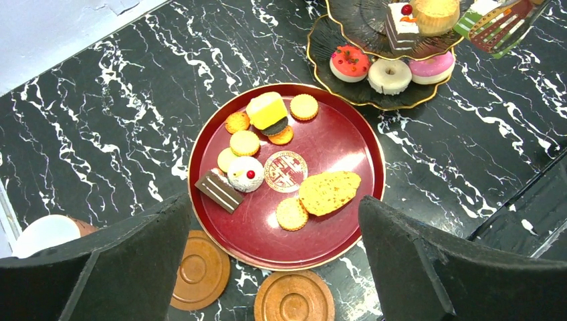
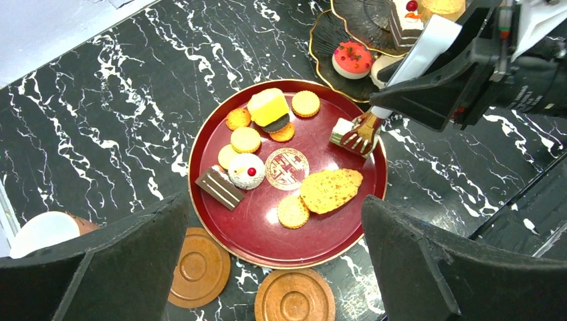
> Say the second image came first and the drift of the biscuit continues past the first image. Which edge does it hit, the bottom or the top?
The top
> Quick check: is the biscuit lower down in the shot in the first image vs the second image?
No
